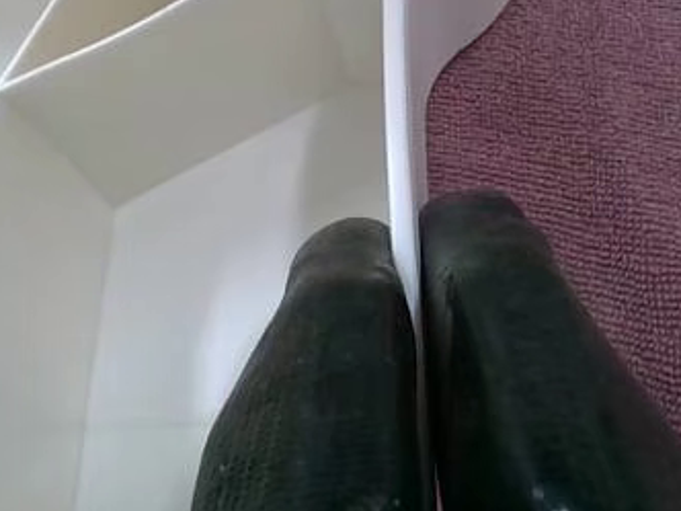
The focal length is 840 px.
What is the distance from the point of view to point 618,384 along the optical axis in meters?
0.063

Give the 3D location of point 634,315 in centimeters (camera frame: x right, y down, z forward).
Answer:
(4.7, 0.9, 13.2)

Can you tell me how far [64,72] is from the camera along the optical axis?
0.140 metres

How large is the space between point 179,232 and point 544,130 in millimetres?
71

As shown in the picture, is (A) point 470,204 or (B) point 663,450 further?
(A) point 470,204

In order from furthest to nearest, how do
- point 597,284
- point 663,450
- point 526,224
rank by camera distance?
point 597,284 > point 526,224 > point 663,450

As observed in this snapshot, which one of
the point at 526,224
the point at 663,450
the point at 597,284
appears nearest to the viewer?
the point at 663,450

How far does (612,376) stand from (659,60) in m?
0.105

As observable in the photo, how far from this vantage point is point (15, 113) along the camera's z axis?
0.143 metres

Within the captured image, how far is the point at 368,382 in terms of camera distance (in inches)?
2.50

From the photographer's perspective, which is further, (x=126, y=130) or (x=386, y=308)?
(x=126, y=130)

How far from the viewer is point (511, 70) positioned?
157mm

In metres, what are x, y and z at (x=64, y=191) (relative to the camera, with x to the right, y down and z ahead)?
(-0.051, -0.012, 0.153)

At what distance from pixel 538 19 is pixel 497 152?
32 millimetres

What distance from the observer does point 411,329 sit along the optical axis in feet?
0.241

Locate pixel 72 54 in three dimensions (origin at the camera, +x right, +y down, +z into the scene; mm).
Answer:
(-46, -34, 140)

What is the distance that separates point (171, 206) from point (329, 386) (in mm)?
106

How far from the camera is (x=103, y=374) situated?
151 mm

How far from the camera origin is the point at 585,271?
136 mm

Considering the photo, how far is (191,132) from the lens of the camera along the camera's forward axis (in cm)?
15.8

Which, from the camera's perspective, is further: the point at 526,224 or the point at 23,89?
the point at 23,89

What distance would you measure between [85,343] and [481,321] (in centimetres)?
10.1
